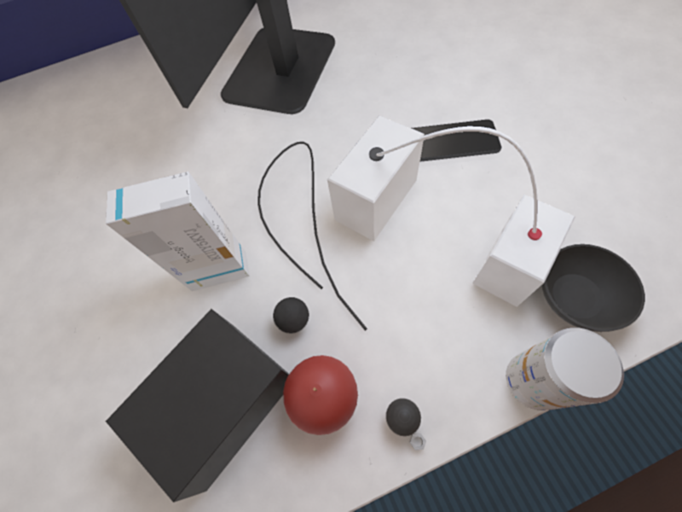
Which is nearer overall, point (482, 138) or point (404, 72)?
point (482, 138)

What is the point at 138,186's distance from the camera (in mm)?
375

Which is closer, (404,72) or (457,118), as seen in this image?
(457,118)

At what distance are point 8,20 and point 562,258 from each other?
3.421 feet

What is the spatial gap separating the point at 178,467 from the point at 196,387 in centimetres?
7.4

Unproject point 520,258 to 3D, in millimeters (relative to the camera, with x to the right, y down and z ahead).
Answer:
(201, 3, 414)

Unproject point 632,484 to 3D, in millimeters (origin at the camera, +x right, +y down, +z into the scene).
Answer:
(772, 605, 980)

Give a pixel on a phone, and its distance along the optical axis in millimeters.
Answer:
[459,141], 596 millimeters

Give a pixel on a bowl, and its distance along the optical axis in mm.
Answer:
[593, 288], 478 mm

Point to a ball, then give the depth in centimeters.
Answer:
[403,416], 39.9 centimeters

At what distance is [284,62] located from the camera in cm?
66.7

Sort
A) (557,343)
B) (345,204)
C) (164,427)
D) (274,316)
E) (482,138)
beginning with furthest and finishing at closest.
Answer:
1. (482,138)
2. (345,204)
3. (274,316)
4. (164,427)
5. (557,343)

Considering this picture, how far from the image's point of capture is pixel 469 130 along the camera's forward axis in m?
0.348

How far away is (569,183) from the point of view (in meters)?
0.554

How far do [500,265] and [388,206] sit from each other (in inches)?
6.58

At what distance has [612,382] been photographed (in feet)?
1.058

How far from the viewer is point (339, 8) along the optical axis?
2.587 ft

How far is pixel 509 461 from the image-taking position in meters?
1.071

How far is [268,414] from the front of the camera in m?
0.449

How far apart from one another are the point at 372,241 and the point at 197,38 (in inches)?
13.88
